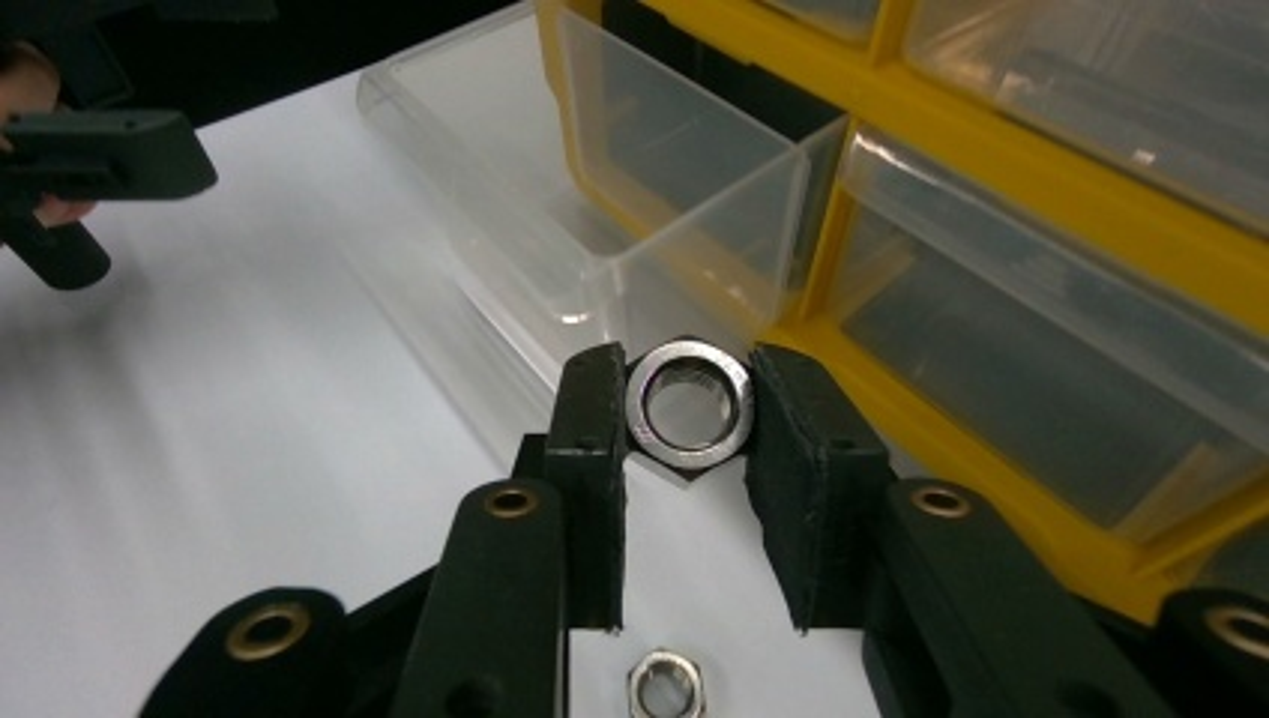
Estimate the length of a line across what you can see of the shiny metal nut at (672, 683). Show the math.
True size ~ 2.0 cm
Edges: (630, 683), (701, 683)
Apparent size = 701 - 630 = 71 px
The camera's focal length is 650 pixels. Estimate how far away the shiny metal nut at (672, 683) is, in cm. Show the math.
Distance from the camera = focal length * true size / apparent size = 650 * 2.0 / 71 = 18.3 cm
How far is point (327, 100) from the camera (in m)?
0.376
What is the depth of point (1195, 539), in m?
0.155
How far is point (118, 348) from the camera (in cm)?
26.8
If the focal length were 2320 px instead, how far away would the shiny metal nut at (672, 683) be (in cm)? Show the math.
Distance from the camera = focal length * true size / apparent size = 2320 * 2.0 / 71 = 65.4 cm
